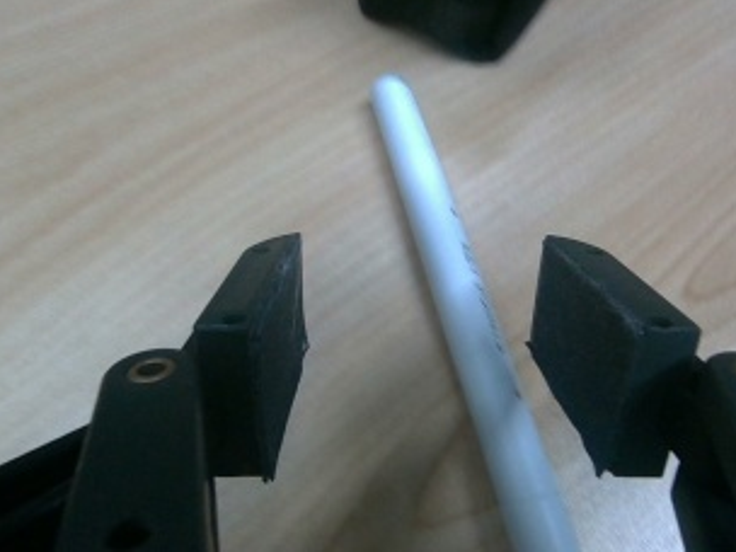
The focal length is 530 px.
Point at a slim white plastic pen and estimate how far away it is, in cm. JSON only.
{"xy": [458, 291], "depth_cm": 12.4}
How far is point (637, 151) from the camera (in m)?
0.157
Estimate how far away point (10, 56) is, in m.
0.176
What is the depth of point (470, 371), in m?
0.117
